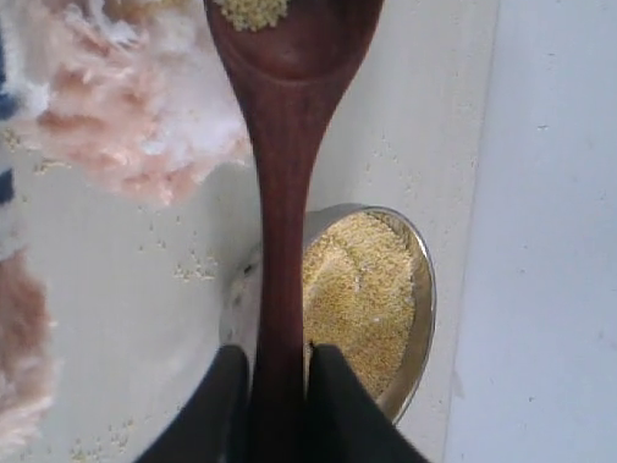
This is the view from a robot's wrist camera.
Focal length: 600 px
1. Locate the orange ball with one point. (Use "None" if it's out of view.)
None
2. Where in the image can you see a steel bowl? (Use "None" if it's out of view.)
(x=412, y=317)
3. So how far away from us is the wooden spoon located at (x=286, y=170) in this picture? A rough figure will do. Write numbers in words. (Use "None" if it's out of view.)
Eleven centimetres.
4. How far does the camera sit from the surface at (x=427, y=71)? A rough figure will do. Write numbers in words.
Forty-two centimetres.
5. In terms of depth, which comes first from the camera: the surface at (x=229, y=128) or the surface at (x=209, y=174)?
The surface at (x=229, y=128).
